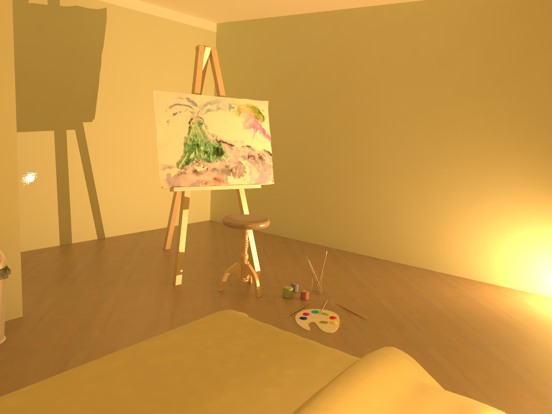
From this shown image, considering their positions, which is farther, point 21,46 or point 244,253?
point 21,46

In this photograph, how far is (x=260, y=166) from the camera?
4.06 m

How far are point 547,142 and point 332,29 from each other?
7.45 feet

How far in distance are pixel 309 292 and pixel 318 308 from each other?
0.30 metres

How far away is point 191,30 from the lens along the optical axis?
17.8 ft

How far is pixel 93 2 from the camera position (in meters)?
4.45

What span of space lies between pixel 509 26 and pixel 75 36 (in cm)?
374

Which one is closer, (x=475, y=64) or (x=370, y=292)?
(x=370, y=292)

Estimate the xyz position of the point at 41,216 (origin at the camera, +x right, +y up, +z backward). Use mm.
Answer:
(-2137, -91, -4351)

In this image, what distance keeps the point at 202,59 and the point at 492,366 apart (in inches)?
116

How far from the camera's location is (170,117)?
3.58m

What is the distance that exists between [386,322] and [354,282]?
80 cm

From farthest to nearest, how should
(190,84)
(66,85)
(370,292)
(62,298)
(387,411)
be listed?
(190,84), (66,85), (370,292), (62,298), (387,411)

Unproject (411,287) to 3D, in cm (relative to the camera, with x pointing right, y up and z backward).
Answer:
(111, -65, -391)

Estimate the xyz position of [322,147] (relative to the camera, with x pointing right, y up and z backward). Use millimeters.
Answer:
(487, 617, -4998)

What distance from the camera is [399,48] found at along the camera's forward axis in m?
4.40

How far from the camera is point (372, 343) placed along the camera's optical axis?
2.82 meters

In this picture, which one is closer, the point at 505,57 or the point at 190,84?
the point at 505,57

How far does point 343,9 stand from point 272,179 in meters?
1.92

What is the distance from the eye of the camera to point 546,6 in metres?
3.67

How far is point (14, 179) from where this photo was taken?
9.05 ft

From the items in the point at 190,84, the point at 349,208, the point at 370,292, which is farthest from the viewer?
the point at 190,84

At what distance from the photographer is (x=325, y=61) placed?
4.87 m
